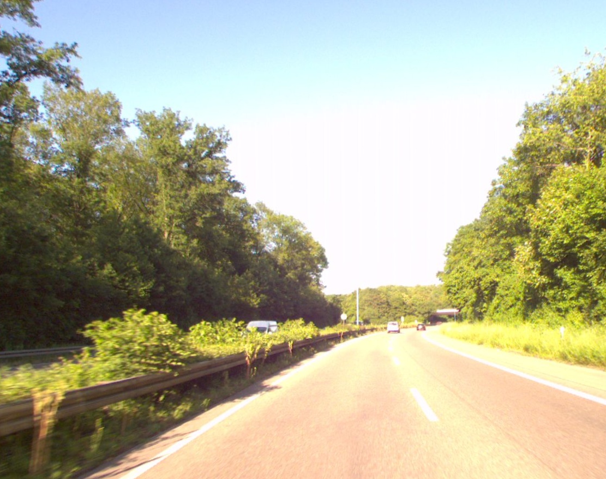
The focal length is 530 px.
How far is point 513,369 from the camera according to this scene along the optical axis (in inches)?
657

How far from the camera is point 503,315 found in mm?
47130

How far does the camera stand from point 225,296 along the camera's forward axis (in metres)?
67.8

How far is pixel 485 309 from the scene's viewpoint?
2245 inches

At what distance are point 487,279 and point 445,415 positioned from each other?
4574 cm

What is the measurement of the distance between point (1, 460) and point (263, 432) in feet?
10.5

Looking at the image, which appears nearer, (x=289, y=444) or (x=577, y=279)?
(x=289, y=444)

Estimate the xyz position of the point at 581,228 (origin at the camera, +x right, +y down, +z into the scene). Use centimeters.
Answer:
(1374, -54, 2486)

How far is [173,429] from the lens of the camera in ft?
25.4

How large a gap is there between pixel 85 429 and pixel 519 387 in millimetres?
9614

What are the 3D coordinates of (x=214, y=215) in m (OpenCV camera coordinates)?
(-9.86, -2.47, 64.47)

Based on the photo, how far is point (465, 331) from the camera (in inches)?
1797

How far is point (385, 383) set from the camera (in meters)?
13.2

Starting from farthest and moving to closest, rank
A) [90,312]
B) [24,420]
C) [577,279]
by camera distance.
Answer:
[90,312] → [577,279] → [24,420]

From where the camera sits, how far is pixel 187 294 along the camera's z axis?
57.0 m

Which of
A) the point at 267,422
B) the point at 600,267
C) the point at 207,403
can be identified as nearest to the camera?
the point at 267,422

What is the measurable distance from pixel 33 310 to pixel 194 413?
27.5 metres

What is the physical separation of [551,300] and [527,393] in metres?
24.6

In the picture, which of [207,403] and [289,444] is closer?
[289,444]

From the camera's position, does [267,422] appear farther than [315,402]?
No

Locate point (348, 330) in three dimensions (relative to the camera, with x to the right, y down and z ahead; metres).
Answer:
(5.03, 9.61, 55.11)

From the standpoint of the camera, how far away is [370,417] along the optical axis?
27.4 feet

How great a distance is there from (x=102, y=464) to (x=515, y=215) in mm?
51882
